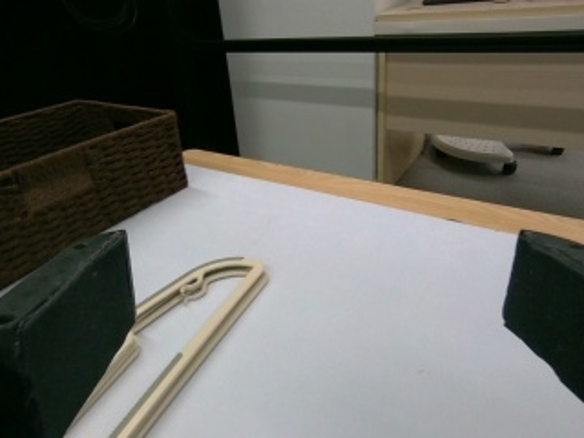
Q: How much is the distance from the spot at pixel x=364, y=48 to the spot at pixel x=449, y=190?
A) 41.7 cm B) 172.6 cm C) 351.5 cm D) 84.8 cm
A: D
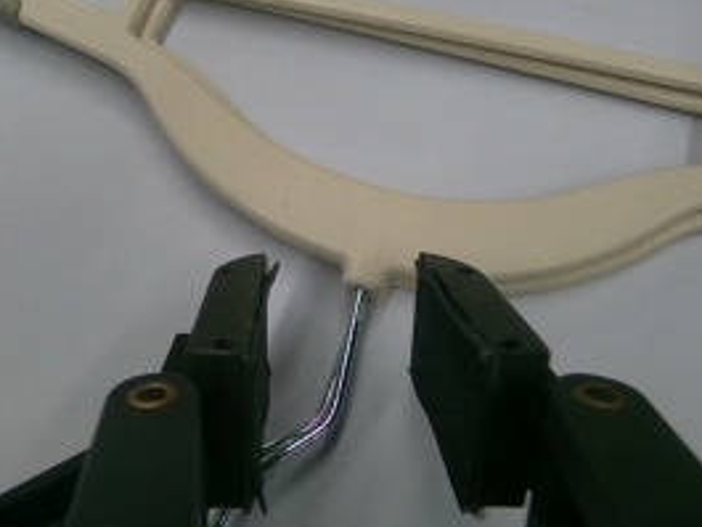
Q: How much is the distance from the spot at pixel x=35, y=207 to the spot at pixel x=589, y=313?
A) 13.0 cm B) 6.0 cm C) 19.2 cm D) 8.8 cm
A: A
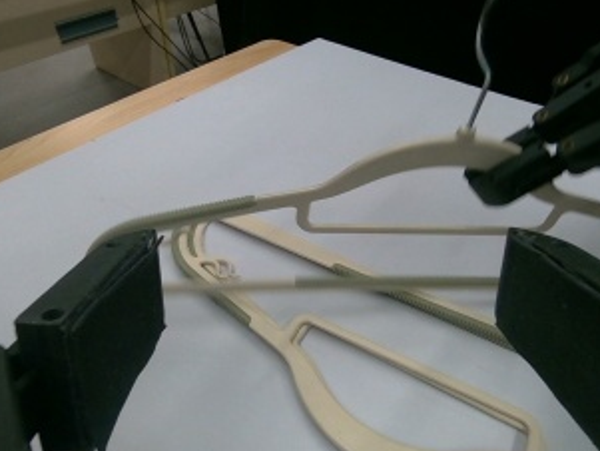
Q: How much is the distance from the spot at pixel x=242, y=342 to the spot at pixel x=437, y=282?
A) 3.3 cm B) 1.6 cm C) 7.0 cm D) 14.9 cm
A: D
